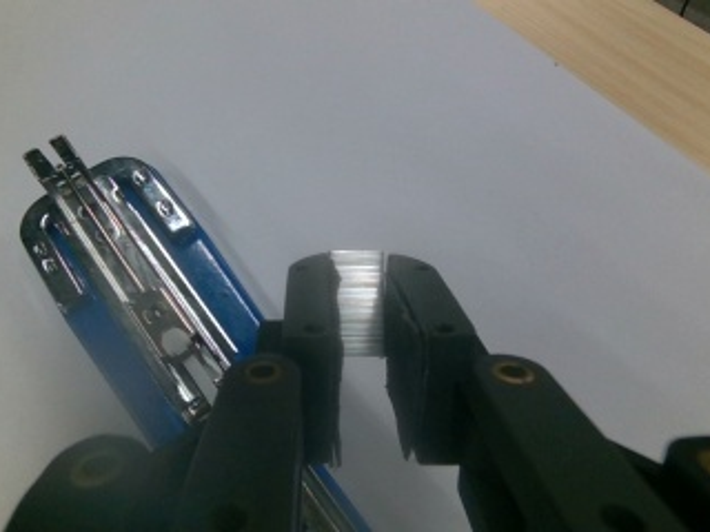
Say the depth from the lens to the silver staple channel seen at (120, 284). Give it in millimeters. 143 mm.
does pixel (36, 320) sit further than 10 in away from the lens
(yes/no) no
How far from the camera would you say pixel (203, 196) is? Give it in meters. I'd say 0.192 m.
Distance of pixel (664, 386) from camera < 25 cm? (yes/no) yes
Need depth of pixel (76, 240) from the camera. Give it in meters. It's 0.152 m away.
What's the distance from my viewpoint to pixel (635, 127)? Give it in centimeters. It's about 21.5 cm away.
